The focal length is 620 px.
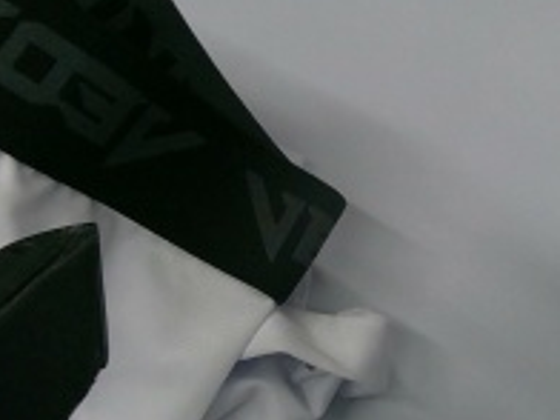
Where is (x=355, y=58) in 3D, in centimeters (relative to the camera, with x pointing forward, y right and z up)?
(25.3, 3.2, 6.2)

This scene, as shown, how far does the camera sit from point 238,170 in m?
0.171

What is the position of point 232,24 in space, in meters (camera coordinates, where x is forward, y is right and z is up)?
(0.277, -0.020, 0.082)

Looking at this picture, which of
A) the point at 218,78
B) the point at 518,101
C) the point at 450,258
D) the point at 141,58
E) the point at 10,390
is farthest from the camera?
the point at 518,101

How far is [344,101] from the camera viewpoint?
9.43 inches

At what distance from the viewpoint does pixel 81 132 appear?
149 mm

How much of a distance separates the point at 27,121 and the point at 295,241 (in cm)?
7.3

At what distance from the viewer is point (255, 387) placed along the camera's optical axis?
16.6cm

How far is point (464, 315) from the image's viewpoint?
0.601 feet

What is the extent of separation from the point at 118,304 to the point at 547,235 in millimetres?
131

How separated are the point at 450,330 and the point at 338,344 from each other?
40 mm

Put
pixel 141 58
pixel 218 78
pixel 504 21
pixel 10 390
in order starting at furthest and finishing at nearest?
1. pixel 504 21
2. pixel 218 78
3. pixel 141 58
4. pixel 10 390

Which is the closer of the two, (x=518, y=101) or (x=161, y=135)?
(x=161, y=135)

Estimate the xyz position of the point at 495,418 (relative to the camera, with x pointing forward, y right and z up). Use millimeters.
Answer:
(165, 59, -57)

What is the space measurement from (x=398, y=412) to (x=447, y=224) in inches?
2.53

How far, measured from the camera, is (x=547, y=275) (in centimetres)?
18.5

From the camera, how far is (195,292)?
0.166 meters

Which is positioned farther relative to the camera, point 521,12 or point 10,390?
point 521,12

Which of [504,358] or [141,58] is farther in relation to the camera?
[504,358]

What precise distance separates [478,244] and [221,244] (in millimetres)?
84

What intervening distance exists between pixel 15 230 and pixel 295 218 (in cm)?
6.9

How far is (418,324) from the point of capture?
18.4 centimetres

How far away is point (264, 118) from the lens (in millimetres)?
240
